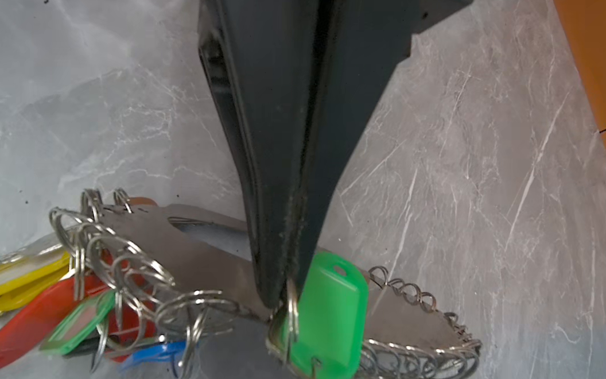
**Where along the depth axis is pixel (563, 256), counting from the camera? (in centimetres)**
39.3 cm

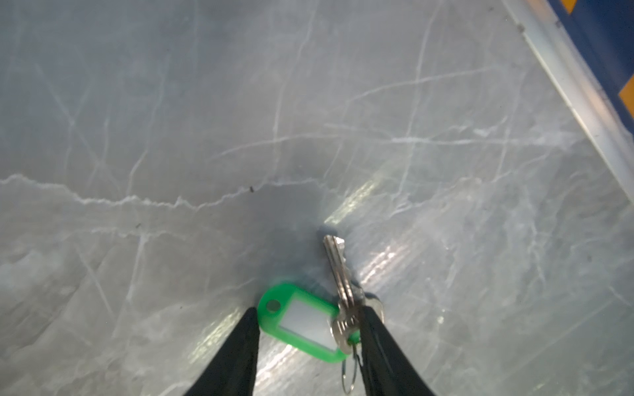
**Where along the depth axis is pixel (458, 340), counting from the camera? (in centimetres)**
10.3 cm

